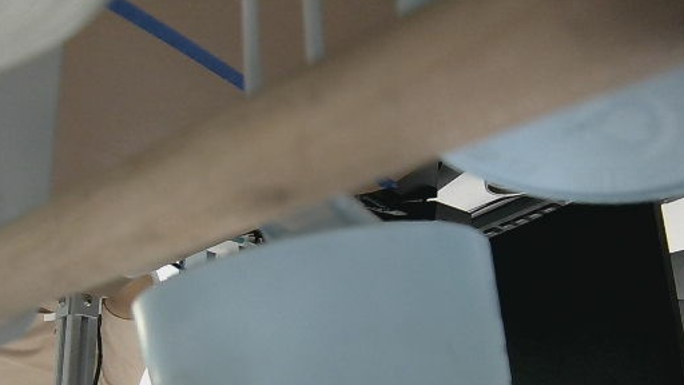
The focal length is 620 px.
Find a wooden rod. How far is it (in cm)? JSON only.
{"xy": [540, 35], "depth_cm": 5.2}
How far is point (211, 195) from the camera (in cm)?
6.5
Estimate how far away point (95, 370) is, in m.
0.64
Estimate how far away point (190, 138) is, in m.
0.07
